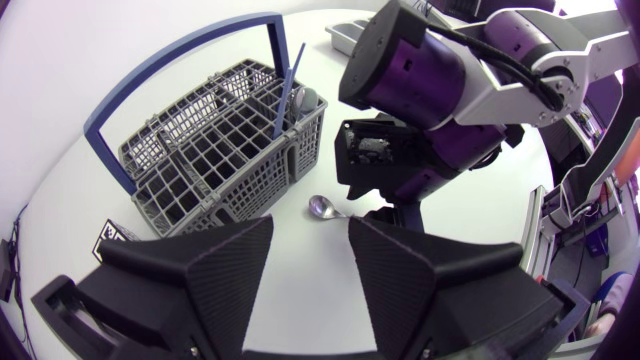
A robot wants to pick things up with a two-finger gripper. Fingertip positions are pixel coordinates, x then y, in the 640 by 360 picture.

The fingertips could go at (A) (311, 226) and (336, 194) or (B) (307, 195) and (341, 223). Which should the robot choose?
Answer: A

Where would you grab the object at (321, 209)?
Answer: [[311, 218], [330, 197]]

